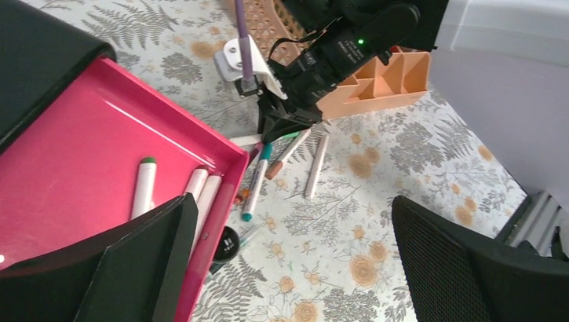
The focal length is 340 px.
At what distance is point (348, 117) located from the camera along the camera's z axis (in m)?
0.60

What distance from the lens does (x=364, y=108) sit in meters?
0.61

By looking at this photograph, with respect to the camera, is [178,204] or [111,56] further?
[111,56]

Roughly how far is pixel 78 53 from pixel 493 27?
334mm

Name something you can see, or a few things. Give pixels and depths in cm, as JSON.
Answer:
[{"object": "open pink drawer", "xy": [64, 161], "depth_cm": 24.6}]

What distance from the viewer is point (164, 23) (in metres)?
0.54

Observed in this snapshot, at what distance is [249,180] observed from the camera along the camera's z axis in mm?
456

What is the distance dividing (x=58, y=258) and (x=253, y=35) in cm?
56.0

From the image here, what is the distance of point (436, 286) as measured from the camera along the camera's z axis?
9.9 cm

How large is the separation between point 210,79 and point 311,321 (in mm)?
364

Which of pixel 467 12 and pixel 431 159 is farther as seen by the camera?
pixel 431 159

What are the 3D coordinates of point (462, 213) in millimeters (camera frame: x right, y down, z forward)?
(322, 94, 595)

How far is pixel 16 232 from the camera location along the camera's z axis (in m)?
0.21

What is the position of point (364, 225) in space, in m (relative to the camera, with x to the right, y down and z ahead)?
(0.119, 0.094, 0.494)

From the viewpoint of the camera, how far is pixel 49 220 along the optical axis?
22.8 centimetres

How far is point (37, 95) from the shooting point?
207 mm

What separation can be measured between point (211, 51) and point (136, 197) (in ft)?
1.16

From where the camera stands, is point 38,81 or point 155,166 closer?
point 38,81
